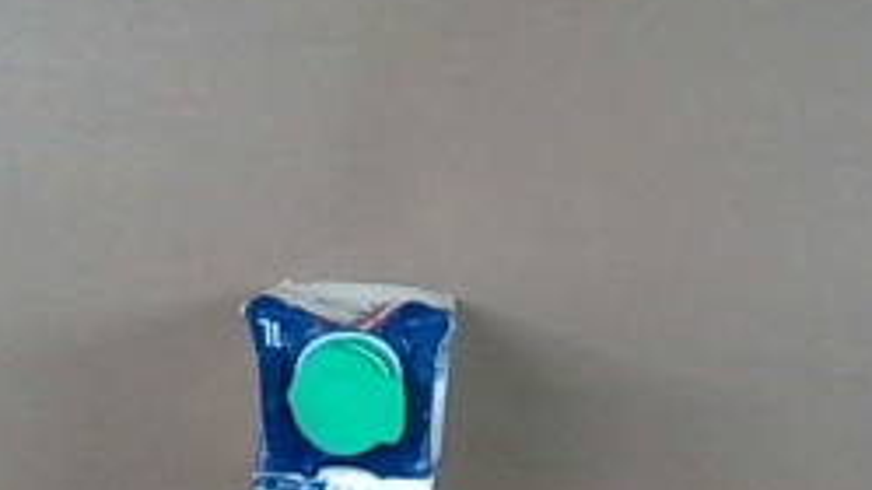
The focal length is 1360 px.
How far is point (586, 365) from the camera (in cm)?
57.7
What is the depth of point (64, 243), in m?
0.574
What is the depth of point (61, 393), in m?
0.582
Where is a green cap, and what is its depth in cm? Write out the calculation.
Position in the image: (348, 386)
Endpoints: (346, 334), (346, 456)
Span in the image = 456 - 334 = 122 px
True span ~ 3.4 cm
Depth = focal length * true span / span in the image = 1360 * 3.4 / 122 = 37.9 cm
